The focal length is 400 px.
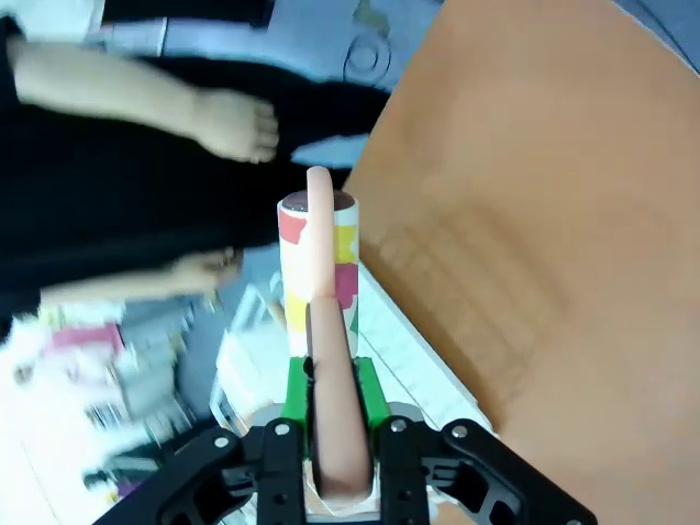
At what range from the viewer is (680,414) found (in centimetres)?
24.5

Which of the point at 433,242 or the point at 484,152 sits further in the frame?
the point at 433,242

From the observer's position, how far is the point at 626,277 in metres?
0.27

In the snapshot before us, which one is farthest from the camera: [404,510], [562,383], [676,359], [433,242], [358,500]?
[433,242]

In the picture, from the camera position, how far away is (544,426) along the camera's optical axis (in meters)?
0.36

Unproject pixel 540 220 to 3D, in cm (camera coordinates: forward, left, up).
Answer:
(31.6, -16.3, 3.7)

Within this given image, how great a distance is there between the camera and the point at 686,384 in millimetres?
239

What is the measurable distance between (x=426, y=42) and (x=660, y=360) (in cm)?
35.6

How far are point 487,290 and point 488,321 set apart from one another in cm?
3.4

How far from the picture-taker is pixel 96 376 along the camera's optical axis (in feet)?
7.67

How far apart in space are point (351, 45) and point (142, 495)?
1.24 m

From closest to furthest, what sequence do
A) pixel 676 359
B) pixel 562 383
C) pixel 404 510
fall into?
pixel 404 510 < pixel 676 359 < pixel 562 383

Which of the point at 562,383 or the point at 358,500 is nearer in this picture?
the point at 358,500

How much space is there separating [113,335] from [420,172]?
262.3 cm

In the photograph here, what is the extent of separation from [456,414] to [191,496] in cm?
41.6

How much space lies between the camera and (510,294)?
0.36m

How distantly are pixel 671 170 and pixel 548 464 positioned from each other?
0.33m

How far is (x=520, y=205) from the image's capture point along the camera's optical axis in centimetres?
32.5

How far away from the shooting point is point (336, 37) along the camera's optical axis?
1.11 m

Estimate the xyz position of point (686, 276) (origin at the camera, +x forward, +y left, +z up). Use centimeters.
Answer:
(22.8, -25.8, -0.9)

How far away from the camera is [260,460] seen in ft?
0.30

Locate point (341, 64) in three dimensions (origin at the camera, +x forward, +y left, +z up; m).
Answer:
(1.118, 0.027, 0.605)

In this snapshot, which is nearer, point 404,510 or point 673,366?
point 404,510
